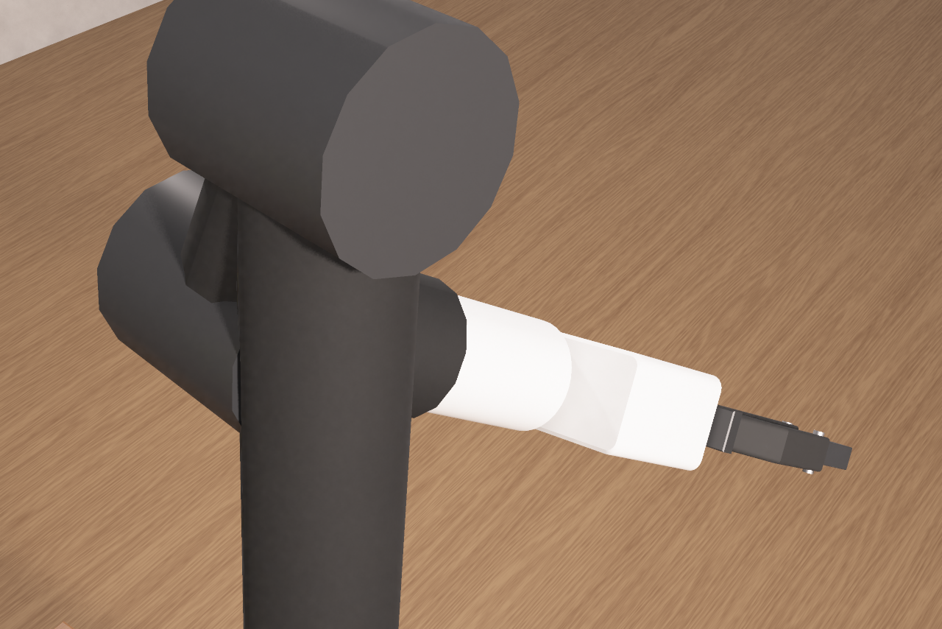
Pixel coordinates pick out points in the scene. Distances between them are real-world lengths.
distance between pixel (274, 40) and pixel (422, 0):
310.8 cm
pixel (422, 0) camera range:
332.6 cm
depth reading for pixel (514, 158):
270.9 cm
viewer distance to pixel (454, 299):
43.9 cm
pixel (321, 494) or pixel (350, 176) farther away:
pixel (321, 494)
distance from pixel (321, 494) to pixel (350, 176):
10.5 cm
